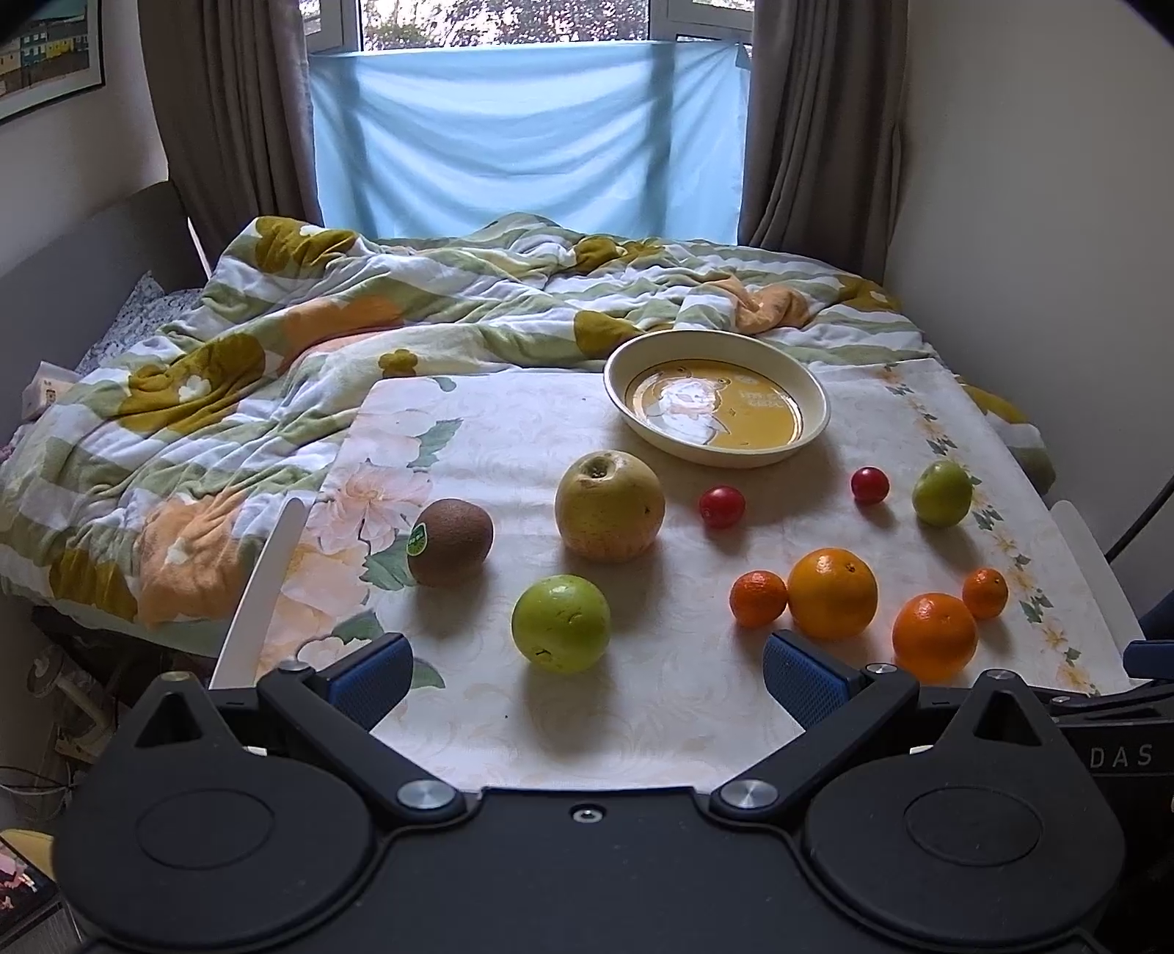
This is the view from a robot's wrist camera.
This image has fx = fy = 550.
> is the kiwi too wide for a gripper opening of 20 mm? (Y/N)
Y
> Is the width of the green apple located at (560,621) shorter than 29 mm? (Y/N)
N
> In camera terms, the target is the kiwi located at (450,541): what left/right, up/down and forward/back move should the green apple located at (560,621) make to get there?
Left by 68 mm, then up by 36 mm, then forward by 51 mm
